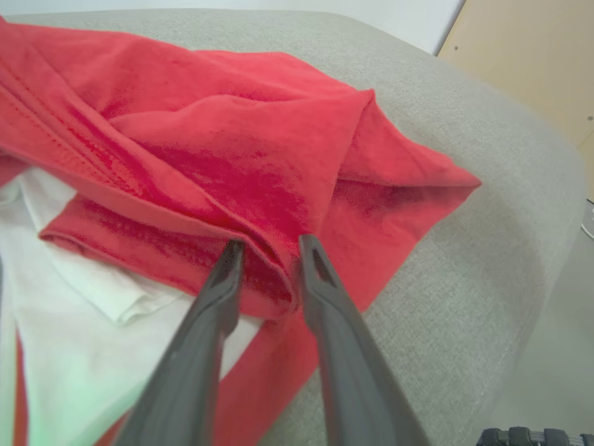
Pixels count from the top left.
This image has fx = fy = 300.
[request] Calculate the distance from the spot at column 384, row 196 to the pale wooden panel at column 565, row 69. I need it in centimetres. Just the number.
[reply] 127.1
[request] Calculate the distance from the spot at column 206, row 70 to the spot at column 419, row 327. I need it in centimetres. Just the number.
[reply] 15.5
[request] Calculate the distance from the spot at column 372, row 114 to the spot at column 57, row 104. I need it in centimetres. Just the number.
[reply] 13.3
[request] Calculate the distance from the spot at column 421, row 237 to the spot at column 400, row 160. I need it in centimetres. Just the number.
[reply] 4.5
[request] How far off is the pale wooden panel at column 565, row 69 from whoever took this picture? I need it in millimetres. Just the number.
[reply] 1013
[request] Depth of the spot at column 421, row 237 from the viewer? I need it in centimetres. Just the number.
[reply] 16.7
